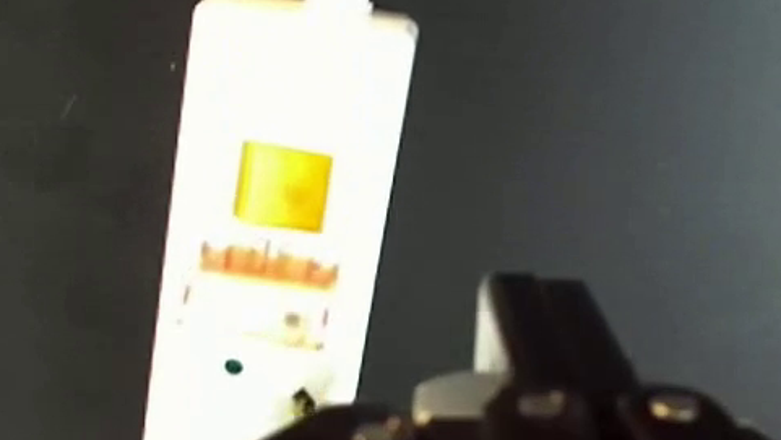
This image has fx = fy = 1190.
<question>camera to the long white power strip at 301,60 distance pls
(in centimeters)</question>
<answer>26.6 centimeters</answer>
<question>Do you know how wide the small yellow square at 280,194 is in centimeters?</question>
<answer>2.1 centimeters</answer>
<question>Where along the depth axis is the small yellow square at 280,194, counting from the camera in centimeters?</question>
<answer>27.4 centimeters</answer>
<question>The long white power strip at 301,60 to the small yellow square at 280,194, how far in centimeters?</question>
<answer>3.1 centimeters</answer>
